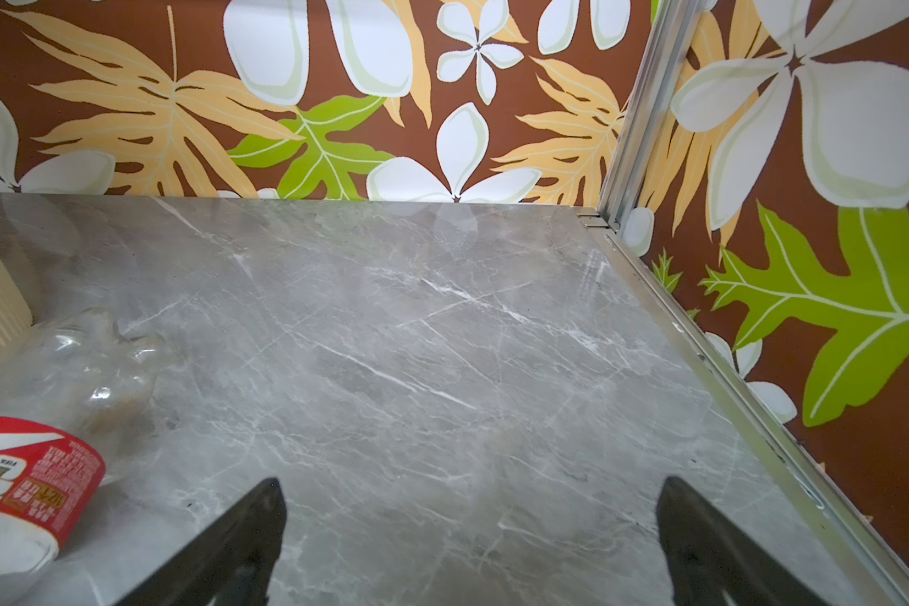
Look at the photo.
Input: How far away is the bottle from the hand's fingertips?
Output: Something like 7.3 inches.
